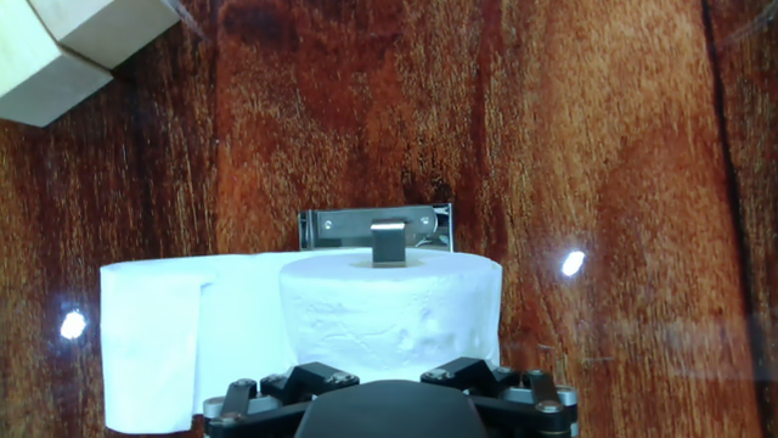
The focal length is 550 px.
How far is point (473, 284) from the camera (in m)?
0.23
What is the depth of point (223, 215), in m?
0.37
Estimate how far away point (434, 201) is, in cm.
37.3
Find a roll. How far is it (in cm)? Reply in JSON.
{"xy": [384, 321], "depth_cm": 21.7}
